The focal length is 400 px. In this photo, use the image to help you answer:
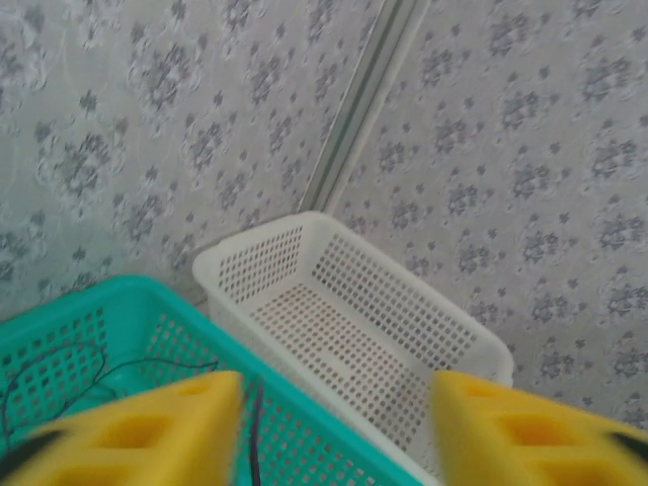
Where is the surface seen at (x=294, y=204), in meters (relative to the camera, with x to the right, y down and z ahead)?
(-0.053, -0.061, 0.611)

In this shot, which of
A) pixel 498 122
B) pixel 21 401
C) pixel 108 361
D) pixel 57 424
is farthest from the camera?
pixel 498 122

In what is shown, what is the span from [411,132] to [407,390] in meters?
0.351

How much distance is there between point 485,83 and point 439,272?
0.264 m

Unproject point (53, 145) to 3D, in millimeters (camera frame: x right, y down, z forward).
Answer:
(-177, -63, 252)

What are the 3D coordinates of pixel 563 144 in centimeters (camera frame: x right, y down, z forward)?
(27.6, -11.7, 46.3)

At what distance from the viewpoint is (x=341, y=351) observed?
0.536 m

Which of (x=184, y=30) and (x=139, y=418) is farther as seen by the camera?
(x=184, y=30)

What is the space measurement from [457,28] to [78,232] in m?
0.468

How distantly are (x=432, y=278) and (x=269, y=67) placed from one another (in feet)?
1.241

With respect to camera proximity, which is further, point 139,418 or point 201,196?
point 201,196

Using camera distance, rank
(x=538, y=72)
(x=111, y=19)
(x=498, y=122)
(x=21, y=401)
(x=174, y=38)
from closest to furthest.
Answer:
(x=111, y=19), (x=174, y=38), (x=21, y=401), (x=538, y=72), (x=498, y=122)

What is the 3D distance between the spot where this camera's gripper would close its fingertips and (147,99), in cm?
27.6

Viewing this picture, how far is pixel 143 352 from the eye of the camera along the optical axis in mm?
390

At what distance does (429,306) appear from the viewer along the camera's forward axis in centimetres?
55.3

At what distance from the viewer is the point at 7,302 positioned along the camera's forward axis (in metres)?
0.291

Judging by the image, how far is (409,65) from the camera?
52.2cm

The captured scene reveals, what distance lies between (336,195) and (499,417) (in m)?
0.573

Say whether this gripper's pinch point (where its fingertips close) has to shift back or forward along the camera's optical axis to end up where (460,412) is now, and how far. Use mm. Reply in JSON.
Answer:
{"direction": "back", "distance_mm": 20}

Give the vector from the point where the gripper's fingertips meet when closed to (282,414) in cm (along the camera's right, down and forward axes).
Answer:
(-4.1, 11.3, 24.9)

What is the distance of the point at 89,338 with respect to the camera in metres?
0.351

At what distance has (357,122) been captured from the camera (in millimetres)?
563

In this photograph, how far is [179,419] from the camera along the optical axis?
0.068 meters

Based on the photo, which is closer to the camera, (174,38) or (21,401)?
(174,38)

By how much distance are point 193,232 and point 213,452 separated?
0.387m

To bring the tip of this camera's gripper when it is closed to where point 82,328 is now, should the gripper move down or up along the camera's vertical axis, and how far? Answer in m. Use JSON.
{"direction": "down", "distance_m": 0.038}

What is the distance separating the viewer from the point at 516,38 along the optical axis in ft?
1.490
